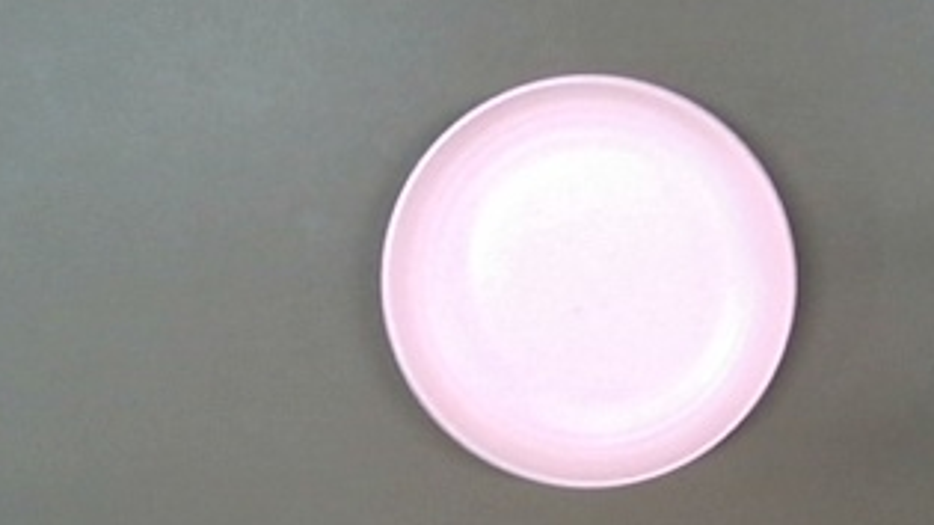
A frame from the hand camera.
Prompt: Estimate the pink plate's real width, not how big it looks in the image. [cm]
Response: 19.7 centimeters

Prompt: How far is the pink plate from me, looking through this camera? [cm]
Response: 56.3 centimeters

